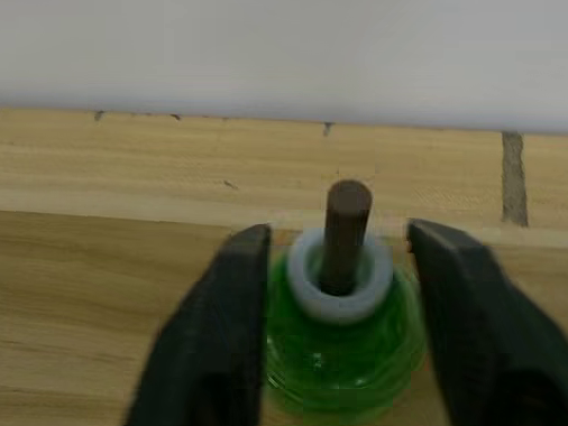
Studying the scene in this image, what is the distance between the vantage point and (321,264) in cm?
9.1

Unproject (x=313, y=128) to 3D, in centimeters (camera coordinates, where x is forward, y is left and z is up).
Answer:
(17.9, -1.2, 3.5)

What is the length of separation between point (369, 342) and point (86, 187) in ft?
0.396

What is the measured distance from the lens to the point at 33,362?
4.89 inches

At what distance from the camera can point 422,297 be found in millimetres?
81

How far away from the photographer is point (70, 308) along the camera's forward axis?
0.132 m

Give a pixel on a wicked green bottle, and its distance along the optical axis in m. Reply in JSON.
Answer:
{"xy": [340, 354], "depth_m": 0.093}

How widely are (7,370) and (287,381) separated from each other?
81 millimetres

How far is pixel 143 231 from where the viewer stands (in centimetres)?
14.9

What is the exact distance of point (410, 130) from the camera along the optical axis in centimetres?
17.7

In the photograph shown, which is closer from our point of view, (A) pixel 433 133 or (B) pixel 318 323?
(B) pixel 318 323

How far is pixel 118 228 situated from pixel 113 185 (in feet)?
0.070

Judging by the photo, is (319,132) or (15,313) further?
(319,132)

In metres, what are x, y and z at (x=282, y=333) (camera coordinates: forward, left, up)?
(0.094, 0.000, -0.026)

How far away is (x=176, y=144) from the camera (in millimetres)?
176

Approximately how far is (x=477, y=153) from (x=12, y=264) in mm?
170

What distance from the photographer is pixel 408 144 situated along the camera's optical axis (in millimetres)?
172
